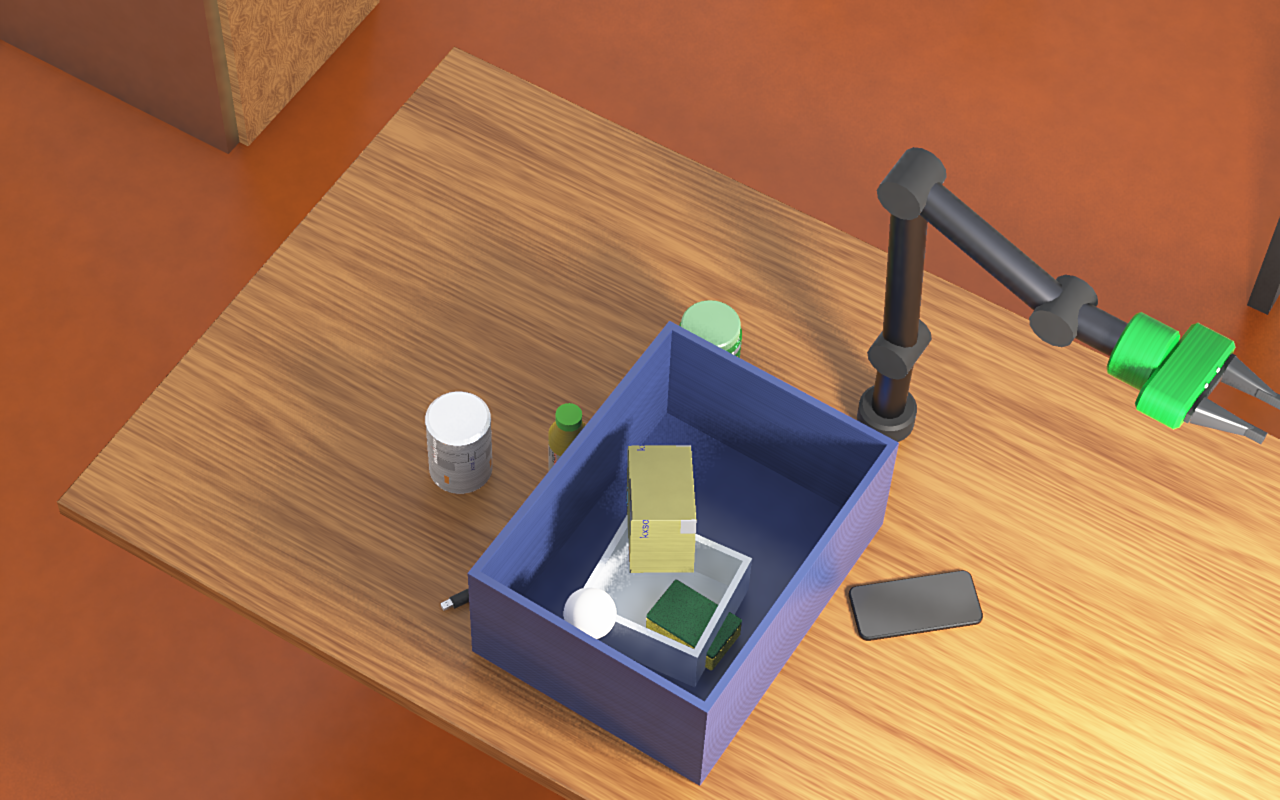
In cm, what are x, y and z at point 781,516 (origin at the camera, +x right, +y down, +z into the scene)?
(16.4, 13.5, 295.6)

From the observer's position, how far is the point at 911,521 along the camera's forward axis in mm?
2960

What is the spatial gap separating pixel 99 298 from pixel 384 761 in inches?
36.39

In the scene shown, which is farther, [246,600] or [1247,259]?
[1247,259]

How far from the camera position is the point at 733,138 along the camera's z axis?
4172 mm

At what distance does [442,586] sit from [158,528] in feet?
1.103

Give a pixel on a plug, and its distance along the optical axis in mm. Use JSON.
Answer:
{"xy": [456, 600], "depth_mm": 2871}

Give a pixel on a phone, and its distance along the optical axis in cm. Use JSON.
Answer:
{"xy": [915, 605], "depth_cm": 288.7}

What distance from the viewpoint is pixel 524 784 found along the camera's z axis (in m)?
3.506

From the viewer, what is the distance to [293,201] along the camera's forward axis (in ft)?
13.365

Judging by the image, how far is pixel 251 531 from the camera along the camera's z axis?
9.610ft

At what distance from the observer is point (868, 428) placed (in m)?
2.827

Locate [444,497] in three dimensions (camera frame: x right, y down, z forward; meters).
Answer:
(-0.227, 0.113, 2.962)

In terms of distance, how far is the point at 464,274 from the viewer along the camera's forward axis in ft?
10.323

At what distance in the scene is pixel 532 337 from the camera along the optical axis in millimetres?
3095

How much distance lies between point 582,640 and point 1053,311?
0.600m

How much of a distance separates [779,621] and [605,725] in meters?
0.233

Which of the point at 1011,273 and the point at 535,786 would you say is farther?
the point at 535,786

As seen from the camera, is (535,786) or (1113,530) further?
(535,786)
